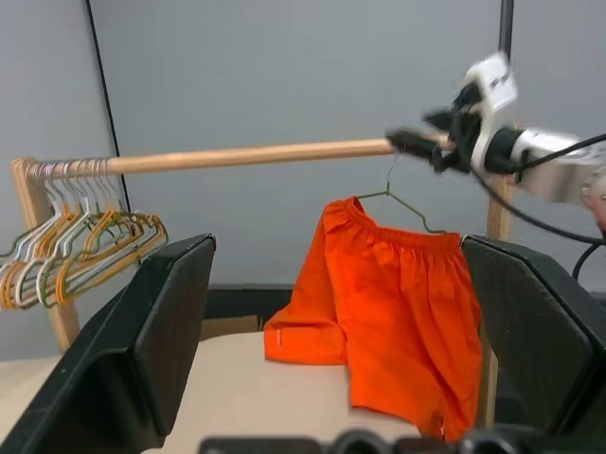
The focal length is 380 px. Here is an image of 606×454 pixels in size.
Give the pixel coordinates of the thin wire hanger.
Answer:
(389, 193)

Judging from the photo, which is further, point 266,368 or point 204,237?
point 266,368

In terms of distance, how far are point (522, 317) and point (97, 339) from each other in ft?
0.27

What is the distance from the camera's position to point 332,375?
0.53 meters

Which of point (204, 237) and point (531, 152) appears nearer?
point (204, 237)

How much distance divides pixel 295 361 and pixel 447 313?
0.23 metres

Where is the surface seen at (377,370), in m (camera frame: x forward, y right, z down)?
(0.502, 0.104, 0.194)

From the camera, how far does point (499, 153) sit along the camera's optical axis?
1.171 feet

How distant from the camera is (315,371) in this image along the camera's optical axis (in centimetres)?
54.7

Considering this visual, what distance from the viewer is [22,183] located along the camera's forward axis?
1.927ft

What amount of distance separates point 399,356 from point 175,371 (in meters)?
0.51

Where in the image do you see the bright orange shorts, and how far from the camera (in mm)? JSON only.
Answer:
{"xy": [398, 303], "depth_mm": 592}

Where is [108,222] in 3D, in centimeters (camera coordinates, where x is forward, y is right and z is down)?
(59.6, -30.5, -0.6)

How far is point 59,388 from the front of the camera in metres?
0.06

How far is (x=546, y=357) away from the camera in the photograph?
0.07 metres

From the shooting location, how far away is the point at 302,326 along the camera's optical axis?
651mm

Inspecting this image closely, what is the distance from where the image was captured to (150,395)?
0.218 ft

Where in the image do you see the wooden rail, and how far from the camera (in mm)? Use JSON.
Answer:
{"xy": [257, 156], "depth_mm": 619}

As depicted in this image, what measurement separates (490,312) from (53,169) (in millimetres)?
667

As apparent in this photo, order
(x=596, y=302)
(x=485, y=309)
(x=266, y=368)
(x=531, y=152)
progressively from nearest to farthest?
(x=596, y=302) → (x=485, y=309) → (x=531, y=152) → (x=266, y=368)
